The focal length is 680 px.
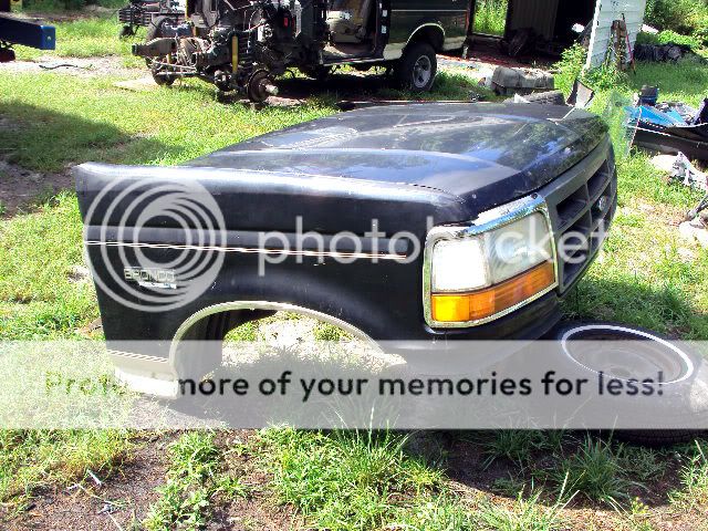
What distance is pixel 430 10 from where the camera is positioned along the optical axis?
34.3ft

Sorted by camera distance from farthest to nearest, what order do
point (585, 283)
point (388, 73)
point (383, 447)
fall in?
1. point (388, 73)
2. point (585, 283)
3. point (383, 447)

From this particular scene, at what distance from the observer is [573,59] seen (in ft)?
39.9

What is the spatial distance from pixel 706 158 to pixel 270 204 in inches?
241

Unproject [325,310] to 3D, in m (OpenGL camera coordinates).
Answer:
(-0.09, -0.14, -2.18)

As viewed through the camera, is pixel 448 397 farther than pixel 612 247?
No

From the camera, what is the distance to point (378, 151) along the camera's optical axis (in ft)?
8.34

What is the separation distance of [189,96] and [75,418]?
285 inches

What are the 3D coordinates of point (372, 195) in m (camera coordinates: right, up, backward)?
(0.06, 0.22, -2.09)

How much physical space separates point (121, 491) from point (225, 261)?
3.02ft

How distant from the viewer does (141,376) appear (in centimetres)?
264

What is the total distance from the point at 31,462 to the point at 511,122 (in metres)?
2.39

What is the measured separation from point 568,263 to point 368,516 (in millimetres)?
1132

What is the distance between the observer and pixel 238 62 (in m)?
8.84

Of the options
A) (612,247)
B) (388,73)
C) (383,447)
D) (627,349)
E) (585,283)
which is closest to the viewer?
(383,447)

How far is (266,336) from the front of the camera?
3559mm

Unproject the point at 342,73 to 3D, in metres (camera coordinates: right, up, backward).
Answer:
(-0.21, 3.46, -12.23)

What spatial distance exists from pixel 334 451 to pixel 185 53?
25.7ft

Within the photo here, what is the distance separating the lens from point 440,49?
36.5 feet

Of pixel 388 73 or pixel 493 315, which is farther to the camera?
pixel 388 73

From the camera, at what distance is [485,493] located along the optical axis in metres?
2.37

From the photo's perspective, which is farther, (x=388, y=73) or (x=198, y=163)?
(x=388, y=73)

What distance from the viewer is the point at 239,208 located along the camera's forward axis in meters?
2.22
